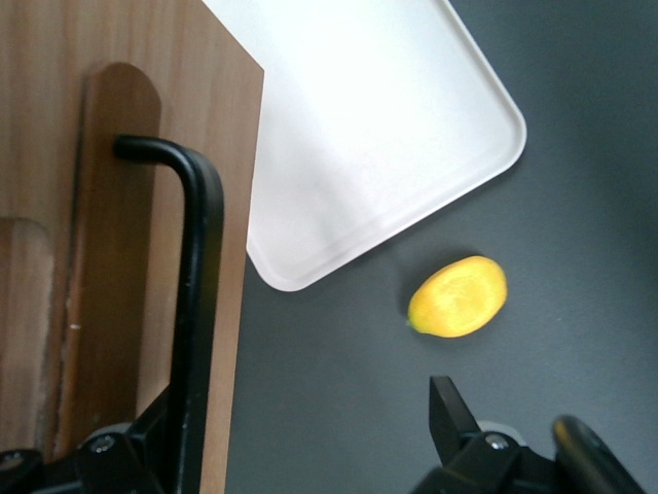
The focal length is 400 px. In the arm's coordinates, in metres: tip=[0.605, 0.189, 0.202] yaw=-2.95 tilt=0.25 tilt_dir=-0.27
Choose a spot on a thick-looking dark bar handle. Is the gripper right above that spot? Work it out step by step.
Thick-looking dark bar handle: at (197, 174)
Spot straight below the gripper: (377, 298)
Gap right in the image ≈ -0.019 m
Gap up in the image ≈ 0.076 m
Image right, in the arm's axes = (cos(yaw), sin(yaw)) = (cos(-2.95), sin(-2.95)) = (-0.982, -0.190)
Image up, in the arm's axes = (-sin(yaw), cos(yaw)) = (0.190, -0.982)
Move = gap right * image right + gap up * image up = -0.019 * (-0.982, -0.190) + 0.076 * (0.190, -0.982) = (0.033, -0.071) m
Target = tip + move = (0.605, 0.189) + (0.033, -0.071) = (0.638, 0.118) m
Distance to move = sqrt(0.033^2 + (-0.071)^2) = 0.078 m
Lined up (within 0.02 m)? 0.078 >= 0.02, so no
